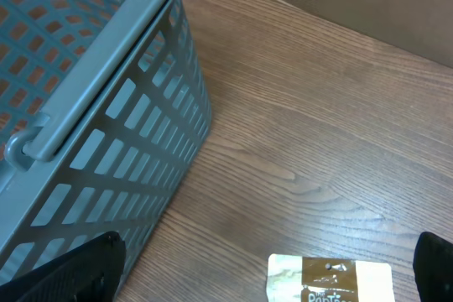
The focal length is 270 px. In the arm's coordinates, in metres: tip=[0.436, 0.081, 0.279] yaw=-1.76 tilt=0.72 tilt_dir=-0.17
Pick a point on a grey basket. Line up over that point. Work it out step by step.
Grey basket: at (100, 155)
Where the gripper would land: (269, 232)
Gap right in the picture: about -0.102 m
Gap up in the picture: about 0.048 m
Picture right, in the arm's axes = (cos(yaw), sin(yaw)) = (cos(-1.76), sin(-1.76)) = (-0.188, -0.982)
Picture up, in the arm's axes = (-sin(yaw), cos(yaw)) = (0.982, -0.188)
Move = gap right * picture right + gap up * picture up = -0.102 * (-0.188, -0.982) + 0.048 * (0.982, -0.188) = (0.066, 0.091) m
Goal = tip + move = (0.436, 0.081) + (0.066, 0.091) = (0.502, 0.172) m
Distance to move = sqrt(0.066^2 + 0.091^2) = 0.112 m
Lined up before moving (within 0.02 m)? 0.112 >= 0.02, so no
